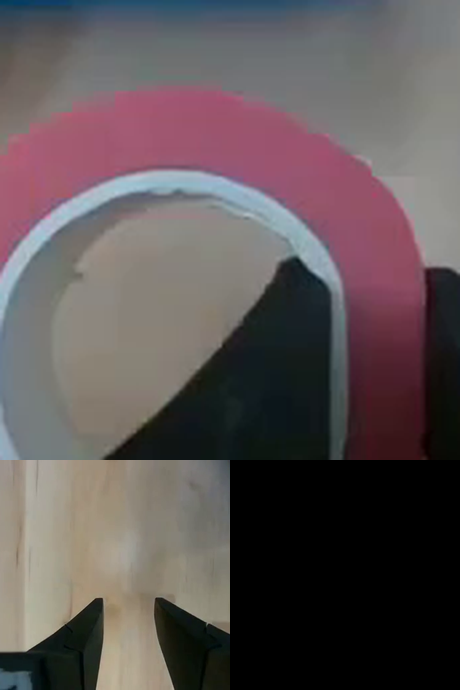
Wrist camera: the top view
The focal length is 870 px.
If you measured straight from point (183, 260) to the pink tape roll near (158, 341) with a ruler, what would you get?
Answer: about 1.9 cm
Find the real distance, not the image one, between point (71, 185) and point (362, 38).
Answer: about 13.4 cm
So how far away from us is the pink tape roll near (158, 341) in this picture?
Answer: about 19.8 cm
how far between point (365, 418) and point (84, 415)
Answer: about 11.3 cm
